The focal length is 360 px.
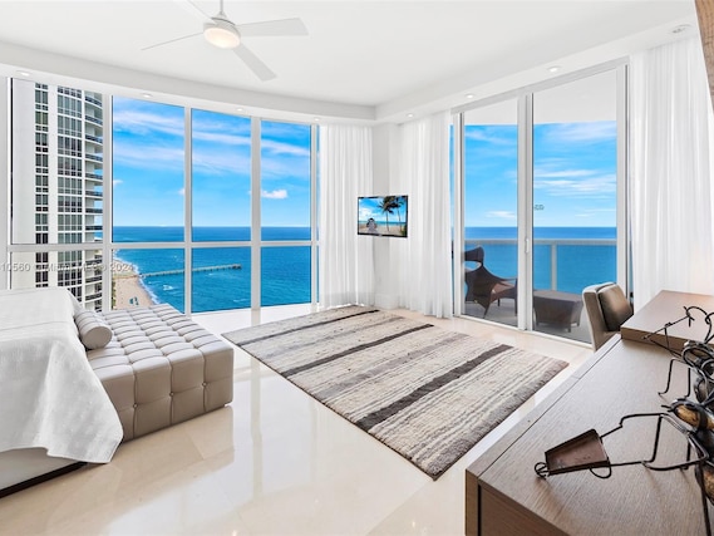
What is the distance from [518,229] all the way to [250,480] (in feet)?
11.7

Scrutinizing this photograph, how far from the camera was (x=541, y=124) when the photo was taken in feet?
12.6

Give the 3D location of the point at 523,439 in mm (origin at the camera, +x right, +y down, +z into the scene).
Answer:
(371, 380, 779)

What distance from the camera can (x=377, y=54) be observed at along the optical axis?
11.7 feet

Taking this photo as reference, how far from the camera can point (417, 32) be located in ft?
10.2

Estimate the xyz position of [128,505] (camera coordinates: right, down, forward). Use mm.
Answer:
(-1021, 1064, 1665)

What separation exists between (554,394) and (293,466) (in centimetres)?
146

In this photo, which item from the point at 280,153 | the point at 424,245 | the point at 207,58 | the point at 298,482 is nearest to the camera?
the point at 298,482

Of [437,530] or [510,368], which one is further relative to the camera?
[510,368]

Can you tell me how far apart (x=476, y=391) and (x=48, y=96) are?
5.48m

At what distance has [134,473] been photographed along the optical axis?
6.15ft

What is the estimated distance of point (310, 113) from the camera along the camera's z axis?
488 cm

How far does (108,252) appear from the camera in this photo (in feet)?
15.0

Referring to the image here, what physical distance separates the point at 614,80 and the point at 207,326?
513 centimetres

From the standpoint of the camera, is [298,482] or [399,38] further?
[399,38]

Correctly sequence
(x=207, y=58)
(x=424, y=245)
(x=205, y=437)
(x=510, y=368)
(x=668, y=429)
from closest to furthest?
(x=668, y=429)
(x=205, y=437)
(x=510, y=368)
(x=207, y=58)
(x=424, y=245)

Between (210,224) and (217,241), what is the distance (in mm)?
806

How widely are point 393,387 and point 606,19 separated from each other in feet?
11.1

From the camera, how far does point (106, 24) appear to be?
3105 mm

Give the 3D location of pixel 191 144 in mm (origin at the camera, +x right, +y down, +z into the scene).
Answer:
(-2189, -1635, 4886)

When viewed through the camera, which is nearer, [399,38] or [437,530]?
[437,530]

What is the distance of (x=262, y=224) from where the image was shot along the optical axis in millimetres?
5358

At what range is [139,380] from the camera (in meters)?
2.15
